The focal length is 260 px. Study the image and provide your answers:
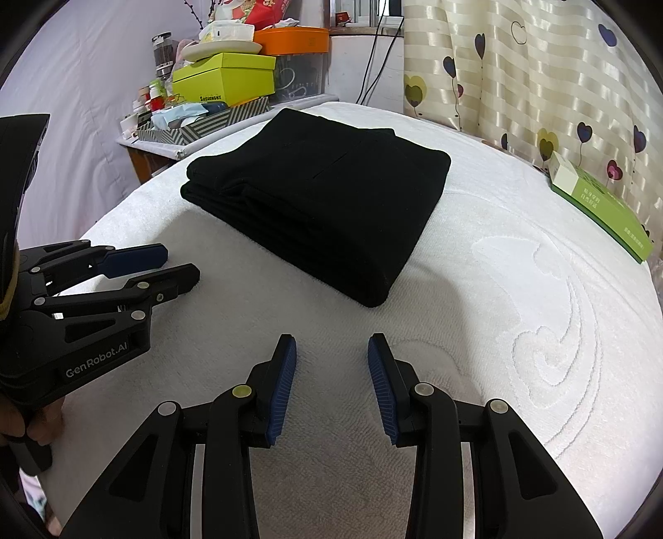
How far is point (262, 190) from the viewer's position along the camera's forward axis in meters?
0.15

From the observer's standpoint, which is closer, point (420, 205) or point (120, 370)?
point (120, 370)

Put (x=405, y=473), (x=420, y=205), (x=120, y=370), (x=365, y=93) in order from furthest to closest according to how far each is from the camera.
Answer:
(x=365, y=93)
(x=420, y=205)
(x=120, y=370)
(x=405, y=473)

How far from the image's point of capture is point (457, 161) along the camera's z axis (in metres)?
0.28

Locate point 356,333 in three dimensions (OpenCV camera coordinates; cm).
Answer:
(1.4, 3.0, 13.2)

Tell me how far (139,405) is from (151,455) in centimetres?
7.9

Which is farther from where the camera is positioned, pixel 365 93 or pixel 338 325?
pixel 365 93

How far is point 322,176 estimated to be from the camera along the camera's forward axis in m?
0.18

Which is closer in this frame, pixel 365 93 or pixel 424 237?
pixel 424 237

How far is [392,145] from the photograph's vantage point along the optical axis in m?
0.22

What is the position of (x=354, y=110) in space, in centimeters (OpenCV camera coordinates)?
(4.7, -31.9, 41.2)

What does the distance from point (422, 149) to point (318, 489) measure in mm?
286

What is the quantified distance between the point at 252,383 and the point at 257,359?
4.0 centimetres

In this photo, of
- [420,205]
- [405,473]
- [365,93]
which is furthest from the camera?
[365,93]

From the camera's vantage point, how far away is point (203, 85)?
390 mm

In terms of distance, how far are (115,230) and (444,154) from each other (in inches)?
14.18

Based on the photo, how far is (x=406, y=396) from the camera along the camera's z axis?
2.94 inches

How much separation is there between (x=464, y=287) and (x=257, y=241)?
14.4 cm

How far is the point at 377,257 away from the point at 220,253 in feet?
0.36

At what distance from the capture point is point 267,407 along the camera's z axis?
0.07 metres

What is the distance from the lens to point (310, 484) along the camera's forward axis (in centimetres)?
8.4

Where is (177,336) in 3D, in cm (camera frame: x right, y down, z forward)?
(-8.9, 3.4, 12.8)

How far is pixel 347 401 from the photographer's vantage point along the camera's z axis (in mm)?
110
